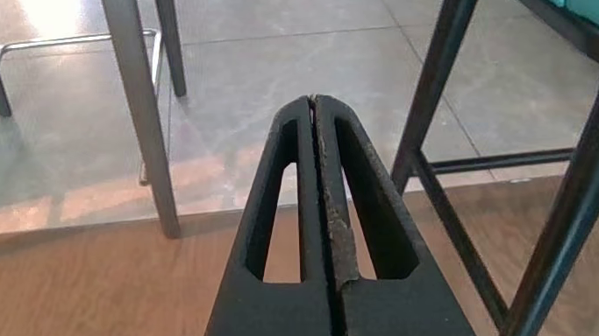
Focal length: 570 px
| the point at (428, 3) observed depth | 160.6 cm |
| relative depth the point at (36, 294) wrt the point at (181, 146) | -26.4 cm |
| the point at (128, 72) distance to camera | 74.3 cm |
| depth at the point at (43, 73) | 132.3 cm |
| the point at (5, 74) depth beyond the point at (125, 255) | 38.5 cm |
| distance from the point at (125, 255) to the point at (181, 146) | 28.2 cm |
